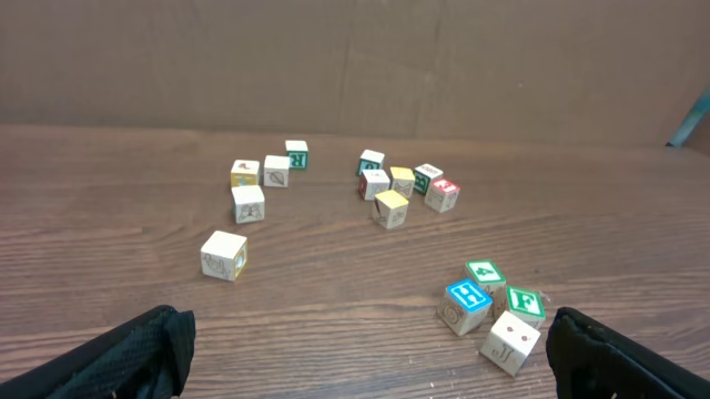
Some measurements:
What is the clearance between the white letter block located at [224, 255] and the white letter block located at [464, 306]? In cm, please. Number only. 17.7
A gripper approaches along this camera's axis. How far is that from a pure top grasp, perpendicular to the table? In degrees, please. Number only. 58
